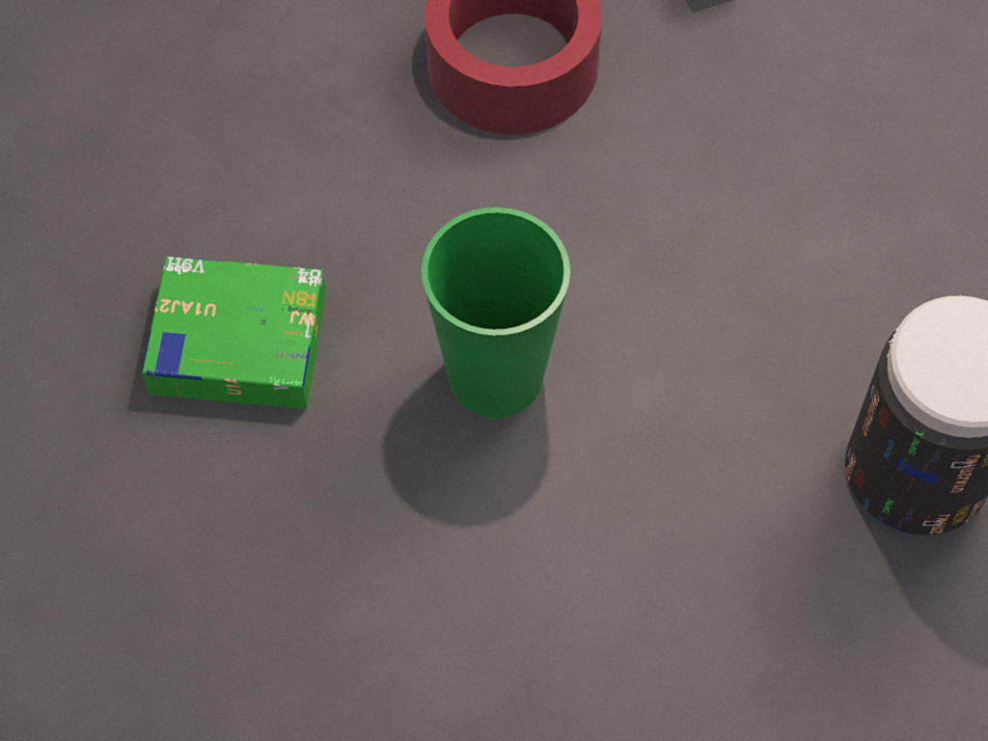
Input: Measure the straight-line distance from the box at pixel (234, 332) to the cup at pixel (496, 292). Give it in centimetres. A rough figure will do.
Output: 14 centimeters.
Input: Which is nearer to the camera, would you say: the spot at (453, 34) or the spot at (0, 736)?
Output: The spot at (0, 736).
Input: So how far away from us is the cup at pixel (496, 292) in this picture (centimetres)? A rough figure will do.
Output: 105 centimeters.
Input: How far do you reckon the spot at (249, 294) is from the spot at (0, 736) (centimetres)? A rough figure will do.
Output: 27 centimeters.
Input: How far does the box at pixel (234, 332) lie from the point of view of this shot (centimetres)? A rough figure will do.
Output: 106 centimeters.
